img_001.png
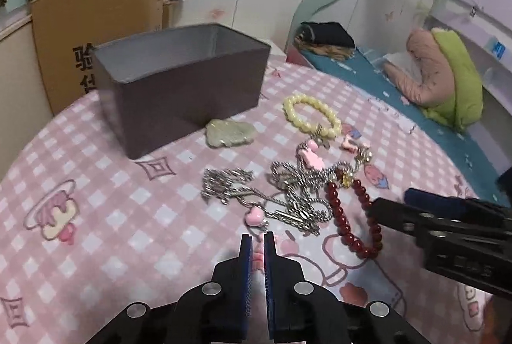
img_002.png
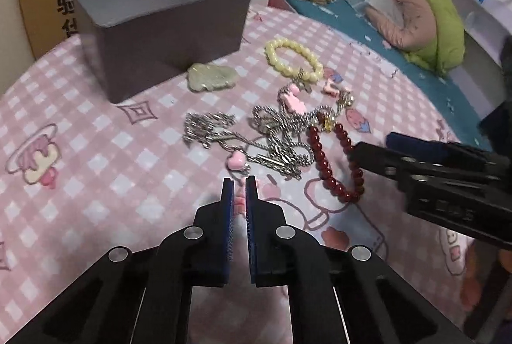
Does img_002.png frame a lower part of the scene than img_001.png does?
yes
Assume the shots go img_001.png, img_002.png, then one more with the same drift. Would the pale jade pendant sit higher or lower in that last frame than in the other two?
higher
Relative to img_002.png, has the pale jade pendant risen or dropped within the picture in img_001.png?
dropped
